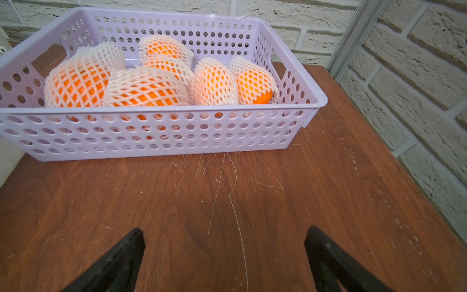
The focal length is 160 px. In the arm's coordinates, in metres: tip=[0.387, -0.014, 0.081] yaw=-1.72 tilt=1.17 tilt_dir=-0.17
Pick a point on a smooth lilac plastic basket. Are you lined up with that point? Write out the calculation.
Smooth lilac plastic basket: at (47, 132)
Going straight down, the gripper lands at: (221, 256)
Offset right in the picture ≈ -0.169 m
Offset up in the picture ≈ 0.083 m
Picture right, in the arm's axes = (cos(yaw), sin(yaw)) = (cos(-1.72), sin(-1.72)) = (-0.149, -0.989)
Picture up, in the arm's axes = (-sin(yaw), cos(yaw)) = (0.989, -0.149)
Move = offset right × picture right + offset up × picture up = -0.169 × (-0.149, -0.989) + 0.083 × (0.989, -0.149) = (0.107, 0.155) m
Target = tip + move = (0.387, -0.014) + (0.107, 0.155) = (0.494, 0.141) m
Distance to move = √(0.107² + 0.155²) = 0.188 m
Lined up (within 0.02 m)? 0.188 ≥ 0.02, so no
